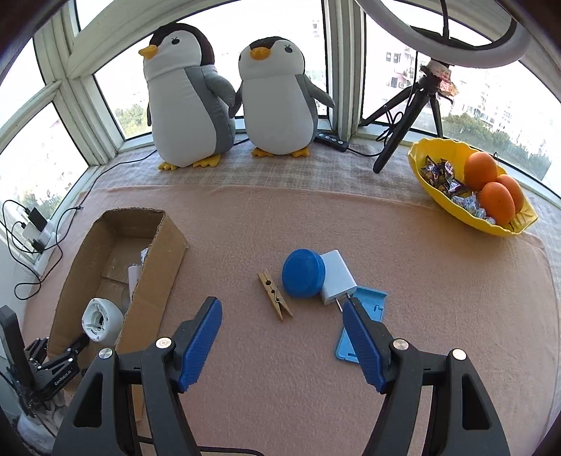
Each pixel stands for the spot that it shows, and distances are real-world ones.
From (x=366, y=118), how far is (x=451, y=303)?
0.368m

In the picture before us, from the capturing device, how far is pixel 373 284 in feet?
0.721

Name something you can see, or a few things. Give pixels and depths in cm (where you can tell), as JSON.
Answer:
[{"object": "box", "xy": [154, 277], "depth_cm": 20.4}, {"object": "yellow bowl", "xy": [470, 196]}, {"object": "tripod", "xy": [410, 109], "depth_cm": 23.4}, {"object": "wooden clothespin", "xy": [275, 295], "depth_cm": 21.5}, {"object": "light blue holder", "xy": [374, 304], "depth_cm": 20.5}, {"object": "blue round lid", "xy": [303, 274], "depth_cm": 20.6}]

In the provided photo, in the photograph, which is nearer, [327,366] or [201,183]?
[327,366]

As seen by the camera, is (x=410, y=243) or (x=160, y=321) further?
(x=410, y=243)

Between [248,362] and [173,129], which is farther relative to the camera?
[173,129]

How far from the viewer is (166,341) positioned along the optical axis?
0.235ft

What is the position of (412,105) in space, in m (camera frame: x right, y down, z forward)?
(0.195, -0.207, 0.230)

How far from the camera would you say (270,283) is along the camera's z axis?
229mm

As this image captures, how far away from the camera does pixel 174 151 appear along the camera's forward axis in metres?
0.353

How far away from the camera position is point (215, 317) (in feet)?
0.330

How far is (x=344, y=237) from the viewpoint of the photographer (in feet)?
0.839

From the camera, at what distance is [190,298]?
9.22 inches

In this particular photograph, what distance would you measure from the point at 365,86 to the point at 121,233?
0.514 m

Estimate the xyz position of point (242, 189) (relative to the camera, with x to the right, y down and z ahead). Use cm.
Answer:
(-6.0, -8.3, 32.1)

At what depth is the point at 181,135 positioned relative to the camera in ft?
1.070

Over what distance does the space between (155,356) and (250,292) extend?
170mm

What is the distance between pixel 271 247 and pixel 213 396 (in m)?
0.183
